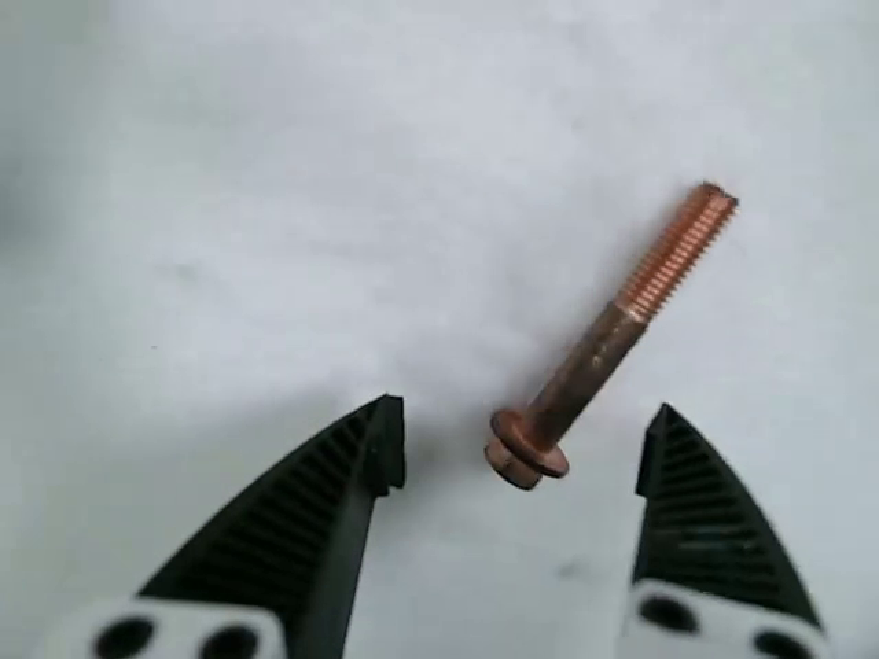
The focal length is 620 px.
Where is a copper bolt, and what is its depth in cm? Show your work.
Position in the image: (610, 330)
Endpoints: (506, 479), (696, 185)
Span in the image = √((696 - 506)² + (479 - 185)²) = 350 px
Actual span ≈ 7.6 cm
Depth = focal length × actual span / span in the image = 620 × 7.6 / 350 = 13.5 cm
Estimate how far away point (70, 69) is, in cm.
11.0
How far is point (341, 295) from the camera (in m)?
0.134
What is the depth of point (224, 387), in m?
0.141
